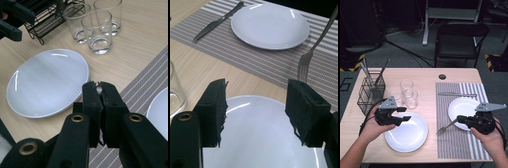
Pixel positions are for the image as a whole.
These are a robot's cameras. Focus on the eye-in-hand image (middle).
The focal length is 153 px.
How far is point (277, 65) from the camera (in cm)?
33.2
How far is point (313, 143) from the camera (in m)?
0.08
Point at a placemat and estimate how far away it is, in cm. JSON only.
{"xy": [253, 52], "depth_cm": 35.4}
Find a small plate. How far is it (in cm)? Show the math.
Position in the image: (270, 26)
Edge pixels: (231, 18), (308, 34)
Apparent span = sqrt((308 - 231)**2 + (34 - 18)**2) = 79 px
Physical span ~ 20.2 cm
Depth = focal length * physical span / apparent span = 153 * 20.2 / 79 = 39.1 cm
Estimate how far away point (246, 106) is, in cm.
25.6
